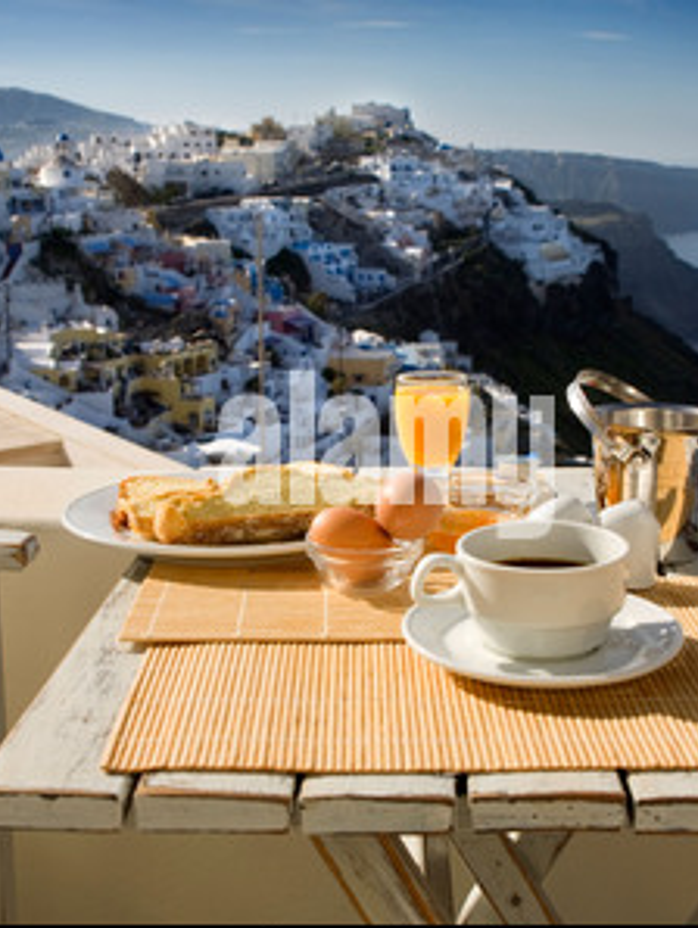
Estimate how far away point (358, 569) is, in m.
0.93
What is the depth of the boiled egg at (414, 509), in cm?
95.9
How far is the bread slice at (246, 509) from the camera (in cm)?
102.1
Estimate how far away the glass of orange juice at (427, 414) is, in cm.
116.7
